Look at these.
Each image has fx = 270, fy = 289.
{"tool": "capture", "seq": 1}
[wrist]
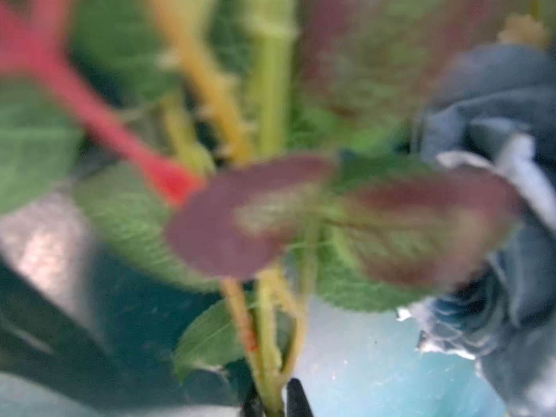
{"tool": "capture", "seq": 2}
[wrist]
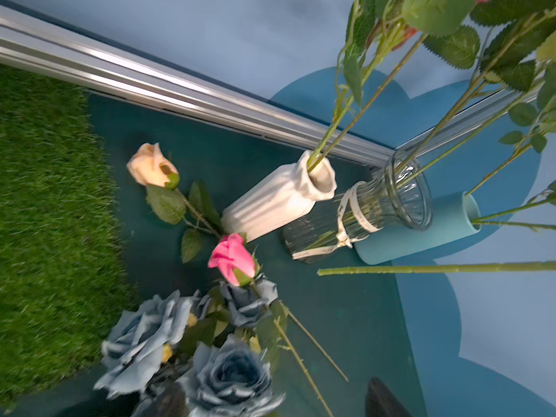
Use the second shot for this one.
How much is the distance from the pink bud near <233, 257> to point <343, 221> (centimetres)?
15.1

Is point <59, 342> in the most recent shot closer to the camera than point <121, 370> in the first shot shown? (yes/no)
no

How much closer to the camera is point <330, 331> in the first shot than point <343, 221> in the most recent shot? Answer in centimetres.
25.9

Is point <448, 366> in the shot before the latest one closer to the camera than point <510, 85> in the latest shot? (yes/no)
yes

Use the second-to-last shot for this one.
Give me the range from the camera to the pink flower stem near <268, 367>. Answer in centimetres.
7.3

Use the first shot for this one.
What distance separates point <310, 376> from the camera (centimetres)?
9.3

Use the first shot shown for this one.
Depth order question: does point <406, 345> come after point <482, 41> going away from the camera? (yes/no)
yes

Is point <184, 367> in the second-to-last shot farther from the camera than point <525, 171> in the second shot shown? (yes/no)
no

